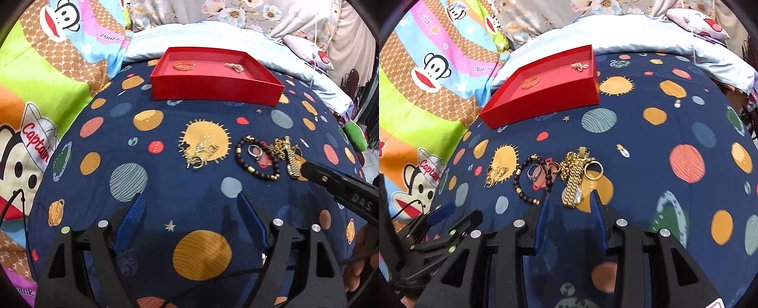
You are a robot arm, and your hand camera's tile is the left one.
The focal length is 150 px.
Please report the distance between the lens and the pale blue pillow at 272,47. That's 64.9cm.
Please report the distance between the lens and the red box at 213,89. That's 22.5cm.
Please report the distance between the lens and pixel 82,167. That's 16.1cm.
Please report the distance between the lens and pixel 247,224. That's 9.0cm.
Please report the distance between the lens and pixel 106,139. That's 19.1cm.
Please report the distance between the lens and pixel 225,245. That's 11.7cm.
